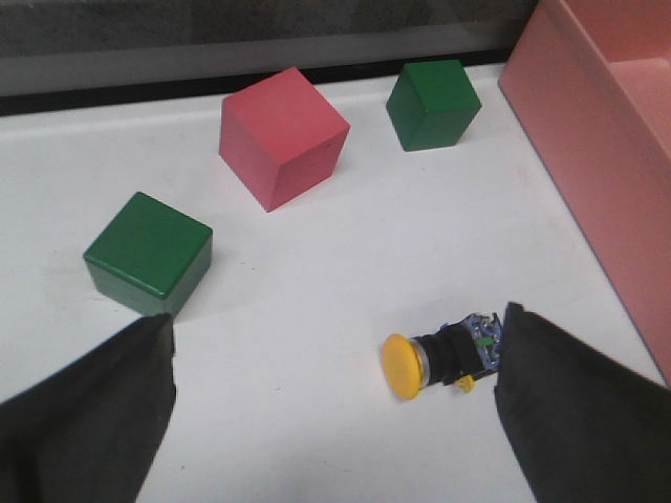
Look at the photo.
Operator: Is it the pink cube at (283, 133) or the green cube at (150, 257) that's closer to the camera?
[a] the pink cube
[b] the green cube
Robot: b
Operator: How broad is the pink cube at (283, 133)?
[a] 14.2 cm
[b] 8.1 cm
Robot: b
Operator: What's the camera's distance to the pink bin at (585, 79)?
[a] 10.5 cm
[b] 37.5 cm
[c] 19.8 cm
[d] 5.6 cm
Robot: b
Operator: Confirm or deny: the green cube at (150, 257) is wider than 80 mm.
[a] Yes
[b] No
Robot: b
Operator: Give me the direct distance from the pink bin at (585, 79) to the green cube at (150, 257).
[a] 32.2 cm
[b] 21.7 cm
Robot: a
